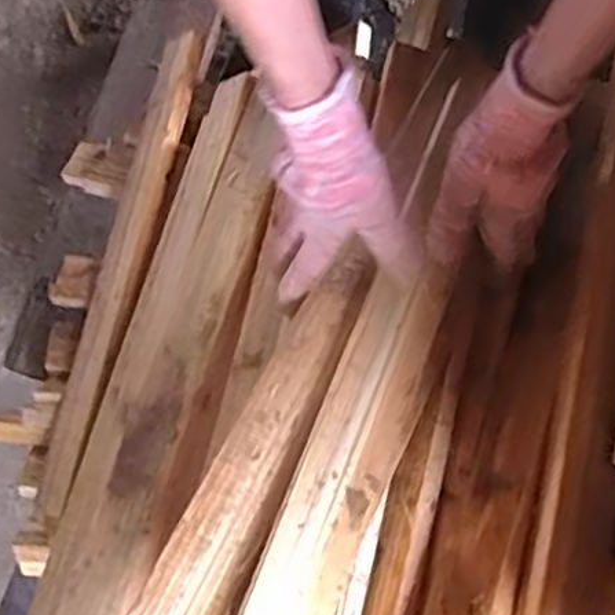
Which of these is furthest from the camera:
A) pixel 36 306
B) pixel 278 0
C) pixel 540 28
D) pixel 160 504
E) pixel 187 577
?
pixel 36 306

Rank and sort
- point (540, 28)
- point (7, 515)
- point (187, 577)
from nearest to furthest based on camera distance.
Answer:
point (540, 28)
point (187, 577)
point (7, 515)

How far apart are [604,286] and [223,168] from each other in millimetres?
330

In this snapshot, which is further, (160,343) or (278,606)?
(160,343)

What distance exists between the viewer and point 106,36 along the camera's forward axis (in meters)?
1.824

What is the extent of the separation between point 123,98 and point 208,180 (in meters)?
0.636

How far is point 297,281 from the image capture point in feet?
1.832

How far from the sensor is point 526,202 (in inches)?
20.75

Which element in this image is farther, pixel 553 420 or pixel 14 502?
pixel 14 502

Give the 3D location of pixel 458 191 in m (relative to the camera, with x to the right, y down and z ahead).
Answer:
(0.102, -0.079, 0.532)

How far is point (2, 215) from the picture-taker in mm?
1717

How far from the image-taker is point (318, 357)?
0.553m

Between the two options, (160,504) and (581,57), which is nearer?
(581,57)

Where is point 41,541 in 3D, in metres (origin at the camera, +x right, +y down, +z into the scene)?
(-0.266, 0.231, 0.837)

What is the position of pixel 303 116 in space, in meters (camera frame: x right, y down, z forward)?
(-0.002, -0.110, 0.448)

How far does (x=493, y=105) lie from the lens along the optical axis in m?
0.490

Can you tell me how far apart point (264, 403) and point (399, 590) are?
15.5cm

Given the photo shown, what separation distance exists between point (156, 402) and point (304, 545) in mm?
188

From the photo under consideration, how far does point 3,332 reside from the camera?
1.702m

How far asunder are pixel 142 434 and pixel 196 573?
0.147 metres

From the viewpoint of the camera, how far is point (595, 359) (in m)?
0.561

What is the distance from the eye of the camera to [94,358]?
0.765 m

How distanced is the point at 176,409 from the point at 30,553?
0.323 metres
